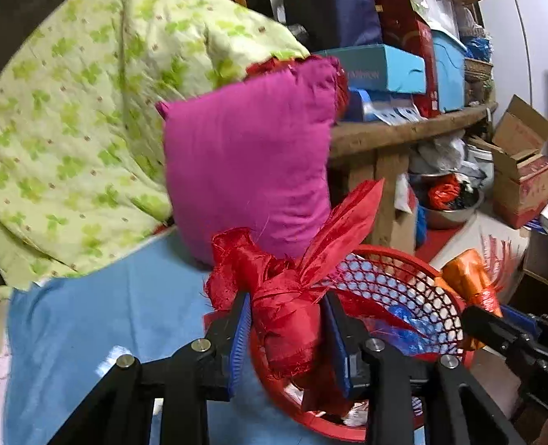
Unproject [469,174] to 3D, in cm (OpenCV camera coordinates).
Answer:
(110.7, -28.9, 110.4)

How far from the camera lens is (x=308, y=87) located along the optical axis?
0.964ft

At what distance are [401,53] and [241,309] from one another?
62.7 centimetres

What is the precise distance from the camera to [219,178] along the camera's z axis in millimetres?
386

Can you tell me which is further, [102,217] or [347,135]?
[102,217]

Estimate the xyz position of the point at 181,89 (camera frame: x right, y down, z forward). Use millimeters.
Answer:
(-256, -370, 596)

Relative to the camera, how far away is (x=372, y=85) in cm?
47.3

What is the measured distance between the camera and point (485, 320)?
0.10 meters

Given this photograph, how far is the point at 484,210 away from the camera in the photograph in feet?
3.91

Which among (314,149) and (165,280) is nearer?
(314,149)

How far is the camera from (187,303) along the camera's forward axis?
45.7cm

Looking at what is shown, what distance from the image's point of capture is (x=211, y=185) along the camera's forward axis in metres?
0.40

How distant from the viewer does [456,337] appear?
0.667ft

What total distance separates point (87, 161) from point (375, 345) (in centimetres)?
107.5

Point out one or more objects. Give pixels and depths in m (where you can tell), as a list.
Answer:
- green patterned quilt (77, 114)
- magenta pillow (246, 172): 0.360 m
- blue sheet (118, 320): 0.441 m
- red mesh basket (414, 275)

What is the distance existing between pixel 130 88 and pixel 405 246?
1.16 metres

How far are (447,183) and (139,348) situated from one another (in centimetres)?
130.7
